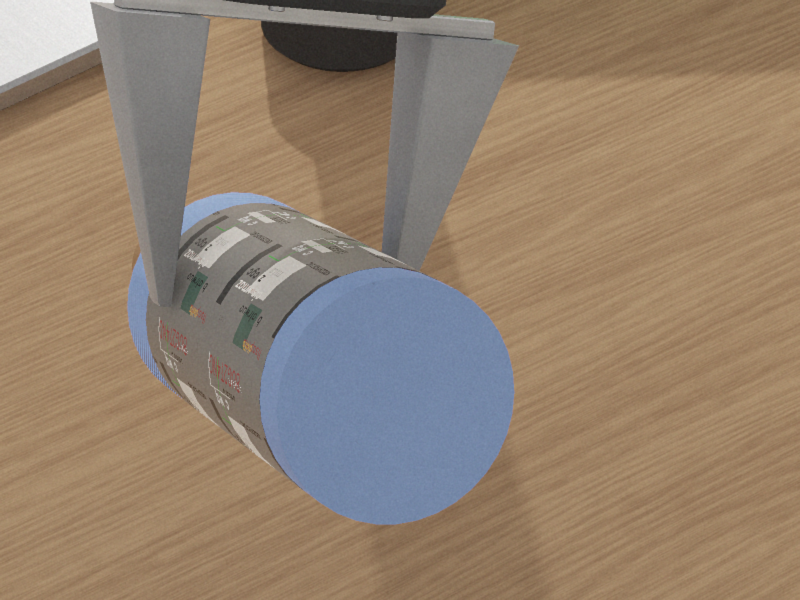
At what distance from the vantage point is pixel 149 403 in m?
1.118

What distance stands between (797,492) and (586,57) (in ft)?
0.876

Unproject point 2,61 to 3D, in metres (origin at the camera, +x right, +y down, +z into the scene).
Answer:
(-0.162, -0.097, 1.257)

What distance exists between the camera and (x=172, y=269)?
36.53 inches

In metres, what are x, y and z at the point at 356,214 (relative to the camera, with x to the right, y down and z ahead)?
(-0.017, -0.033, 1.203)

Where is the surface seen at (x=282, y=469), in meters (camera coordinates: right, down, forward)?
(-0.033, 0.047, 0.858)

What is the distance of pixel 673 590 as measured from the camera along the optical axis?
3.442 feet

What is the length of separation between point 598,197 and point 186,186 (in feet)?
1.063

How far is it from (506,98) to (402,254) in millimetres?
320

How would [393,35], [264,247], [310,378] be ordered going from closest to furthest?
[310,378] < [264,247] < [393,35]

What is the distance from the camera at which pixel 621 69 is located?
4.193 feet

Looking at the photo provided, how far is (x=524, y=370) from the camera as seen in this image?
1.134 metres

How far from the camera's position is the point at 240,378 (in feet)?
2.845

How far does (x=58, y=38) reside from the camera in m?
1.270

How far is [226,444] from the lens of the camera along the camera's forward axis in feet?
3.616

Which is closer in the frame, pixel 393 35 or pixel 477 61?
pixel 477 61

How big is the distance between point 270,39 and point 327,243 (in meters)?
0.399

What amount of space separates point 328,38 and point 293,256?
0.385 m

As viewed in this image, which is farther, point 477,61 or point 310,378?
point 477,61

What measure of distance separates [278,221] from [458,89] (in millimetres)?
69

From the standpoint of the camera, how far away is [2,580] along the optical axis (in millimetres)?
1049

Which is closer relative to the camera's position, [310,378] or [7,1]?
[310,378]

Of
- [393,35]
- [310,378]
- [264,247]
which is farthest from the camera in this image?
[393,35]
